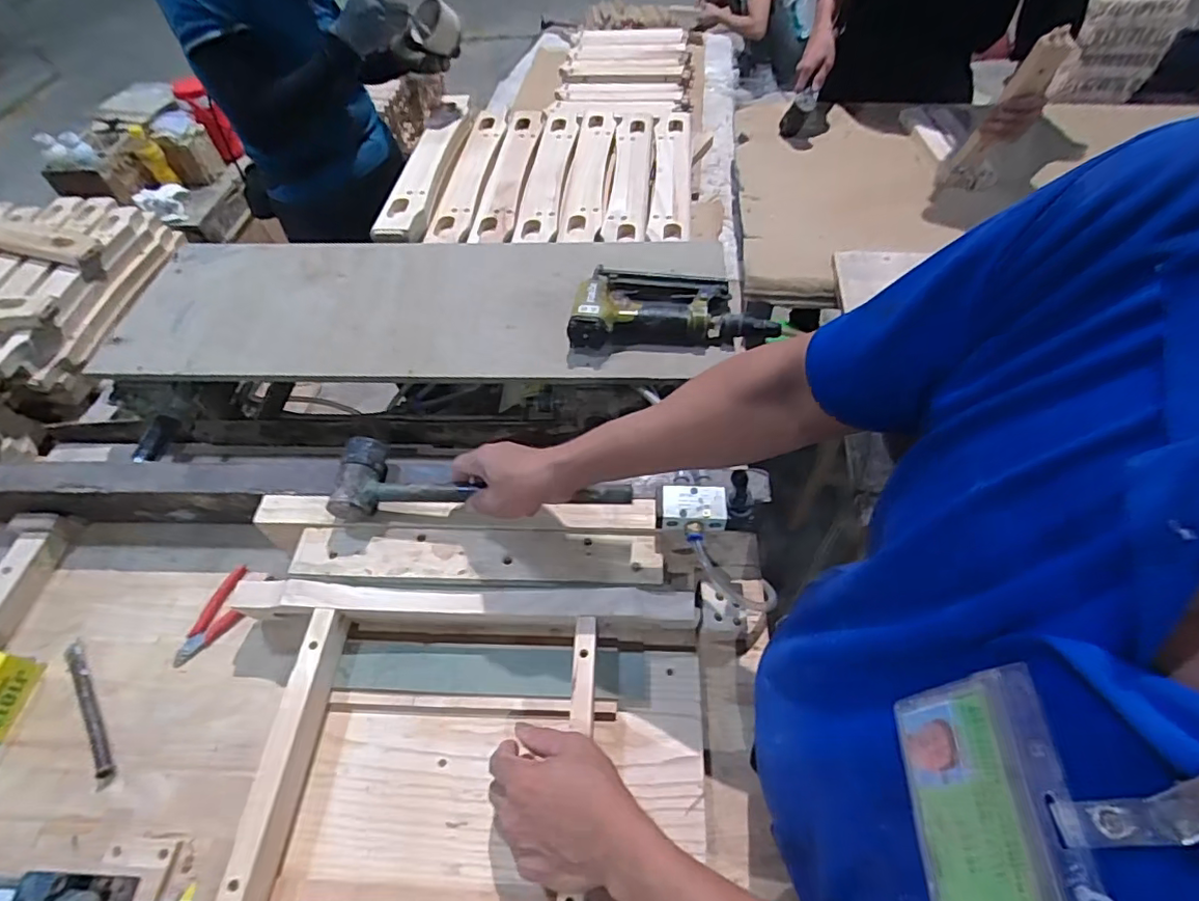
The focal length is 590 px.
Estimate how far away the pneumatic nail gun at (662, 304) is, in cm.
76.0
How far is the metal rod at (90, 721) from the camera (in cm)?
62.2
